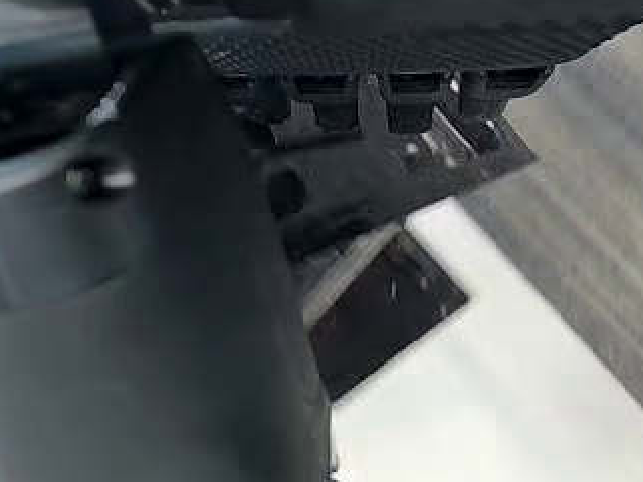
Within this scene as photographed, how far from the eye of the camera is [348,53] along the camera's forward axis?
7.2 centimetres

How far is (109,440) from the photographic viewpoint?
53mm

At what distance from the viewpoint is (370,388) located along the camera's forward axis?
474 mm

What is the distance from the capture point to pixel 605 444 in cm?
57.7

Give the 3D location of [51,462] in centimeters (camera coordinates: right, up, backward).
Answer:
(-2.3, -1.9, -5.4)

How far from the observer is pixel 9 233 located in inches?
1.78

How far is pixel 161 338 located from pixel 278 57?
0.124 ft

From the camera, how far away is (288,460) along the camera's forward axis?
0.062 m

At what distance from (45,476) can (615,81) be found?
661mm

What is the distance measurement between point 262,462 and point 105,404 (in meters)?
0.016

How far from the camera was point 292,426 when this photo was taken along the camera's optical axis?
0.063 metres

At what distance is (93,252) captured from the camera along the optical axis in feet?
0.155

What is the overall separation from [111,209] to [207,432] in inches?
0.87

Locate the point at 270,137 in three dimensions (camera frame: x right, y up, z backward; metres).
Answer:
(-0.012, 0.023, -0.138)

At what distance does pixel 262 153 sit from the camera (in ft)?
0.451

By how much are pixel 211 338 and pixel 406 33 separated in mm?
38

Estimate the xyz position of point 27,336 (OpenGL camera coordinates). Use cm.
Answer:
(-2.2, -0.7, -4.8)
